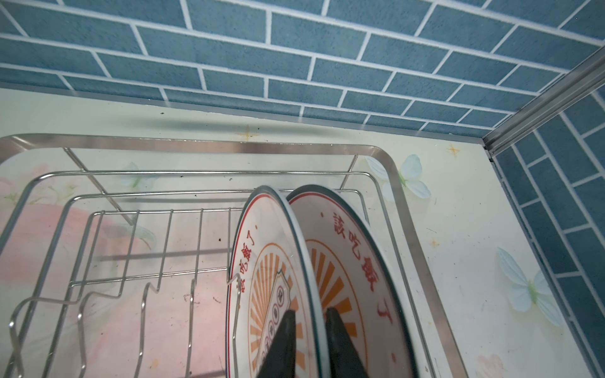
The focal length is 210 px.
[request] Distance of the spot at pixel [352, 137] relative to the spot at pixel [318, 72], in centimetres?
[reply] About 11.2 cm.
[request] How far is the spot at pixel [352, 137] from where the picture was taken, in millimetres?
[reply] Around 367 mm.
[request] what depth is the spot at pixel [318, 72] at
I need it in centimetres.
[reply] 31.5 cm or so.
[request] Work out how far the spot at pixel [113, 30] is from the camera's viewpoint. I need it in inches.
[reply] Around 10.0 in.
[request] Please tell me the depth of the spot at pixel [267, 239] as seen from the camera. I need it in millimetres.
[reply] Estimated at 145 mm.
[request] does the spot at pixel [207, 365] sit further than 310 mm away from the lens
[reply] no
